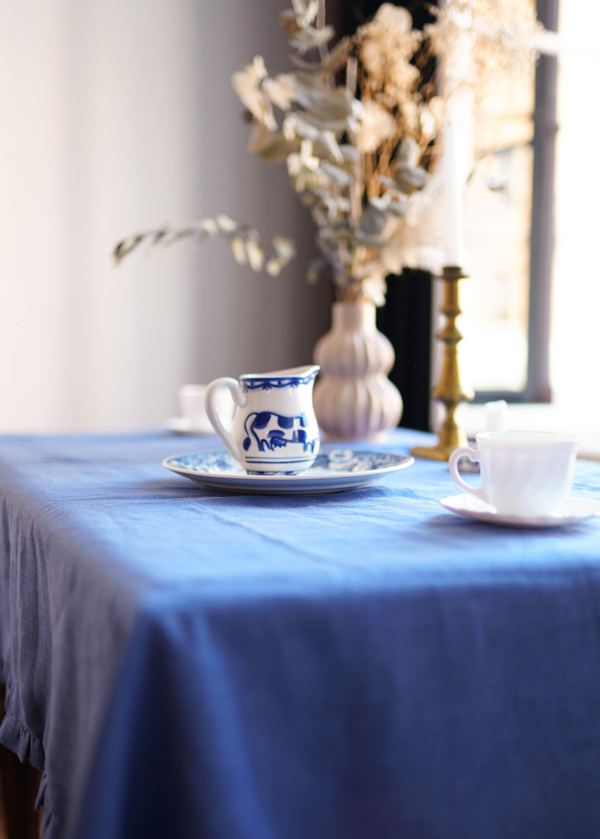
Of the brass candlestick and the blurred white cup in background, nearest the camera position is the brass candlestick.
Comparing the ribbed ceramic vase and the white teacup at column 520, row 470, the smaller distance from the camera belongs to the white teacup.
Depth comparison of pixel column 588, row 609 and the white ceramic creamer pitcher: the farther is the white ceramic creamer pitcher.
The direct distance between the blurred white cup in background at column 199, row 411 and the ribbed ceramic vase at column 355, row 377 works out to 198 mm.
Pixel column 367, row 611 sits 713 mm from the camera.
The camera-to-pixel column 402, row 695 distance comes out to 716 mm.
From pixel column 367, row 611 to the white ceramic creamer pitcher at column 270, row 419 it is 289 mm.
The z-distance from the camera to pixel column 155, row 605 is 688 mm.
